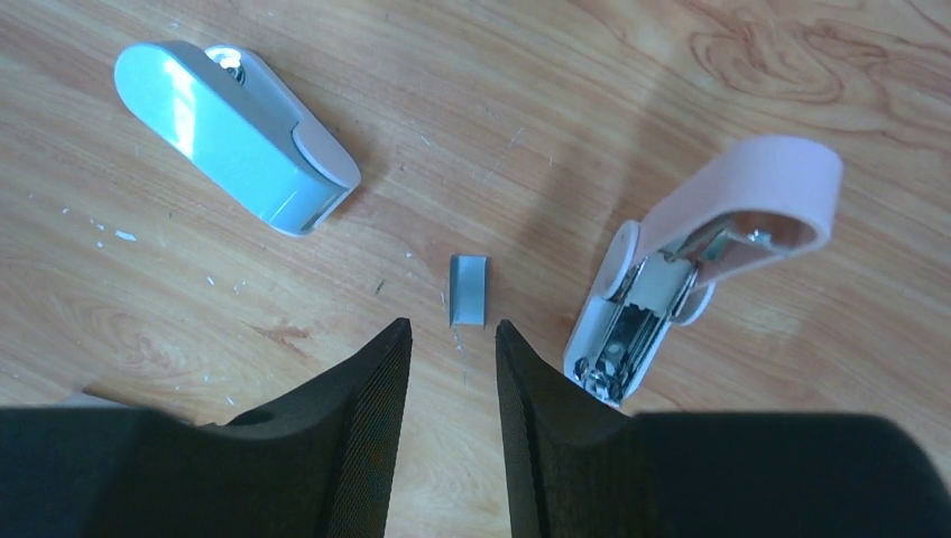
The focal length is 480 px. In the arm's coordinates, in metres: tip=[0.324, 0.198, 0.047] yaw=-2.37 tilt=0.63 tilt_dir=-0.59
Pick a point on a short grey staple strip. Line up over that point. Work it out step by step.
Short grey staple strip: at (469, 290)
Where the gripper would land: (465, 302)
Offset right in the image ~ 0.001 m
Offset up in the image ~ 0.005 m
Image right, in the arm's axes = (cos(yaw), sin(yaw)) = (cos(-2.37), sin(-2.37)) = (-0.717, -0.697)
Image up, in the arm's axes = (-sin(yaw), cos(yaw)) = (0.697, -0.717)
Move = offset right * image right + offset up * image up = 0.001 * (-0.717, -0.697) + 0.005 * (0.697, -0.717) = (0.003, -0.004) m
Goal = tip + move = (0.324, 0.198) + (0.003, -0.004) = (0.327, 0.194) m
Length of the move = sqrt(0.003**2 + (-0.004)**2) = 0.005 m
Lined up before the move (within 0.02 m)? 0.005 < 0.02, so yes
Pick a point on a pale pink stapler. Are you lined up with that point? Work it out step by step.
Pale pink stapler: at (698, 263)
Where the gripper would land: (465, 302)
Offset right in the image ~ 0.070 m
Offset up in the image ~ 0.022 m
Image right, in the arm's axes = (cos(yaw), sin(yaw)) = (cos(-2.37), sin(-2.37)) = (-0.717, -0.697)
Image up, in the arm's axes = (-sin(yaw), cos(yaw)) = (0.697, -0.717)
Move = offset right * image right + offset up * image up = 0.070 * (-0.717, -0.697) + 0.022 * (0.697, -0.717) = (-0.035, -0.065) m
Goal = tip + move = (0.324, 0.198) + (-0.035, -0.065) = (0.289, 0.133) m
Length of the move = sqrt((-0.035)**2 + (-0.065)**2) = 0.074 m
Lined up (within 0.02 m)? 0.074 >= 0.02, so no
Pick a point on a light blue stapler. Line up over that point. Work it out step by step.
Light blue stapler: at (236, 135)
Where the gripper would land: (465, 302)
Offset right in the image ~ -0.059 m
Offset up in the image ~ 0.059 m
Image right, in the arm's axes = (cos(yaw), sin(yaw)) = (cos(-2.37), sin(-2.37)) = (-0.717, -0.697)
Image up, in the arm's axes = (-sin(yaw), cos(yaw)) = (0.697, -0.717)
Move = offset right * image right + offset up * image up = -0.059 * (-0.717, -0.697) + 0.059 * (0.697, -0.717) = (0.083, -0.001) m
Goal = tip + move = (0.324, 0.198) + (0.083, -0.001) = (0.407, 0.197) m
Length of the move = sqrt(0.083**2 + (-0.001)**2) = 0.083 m
Lined up before the move (within 0.02 m)? 0.083 >= 0.02, so no
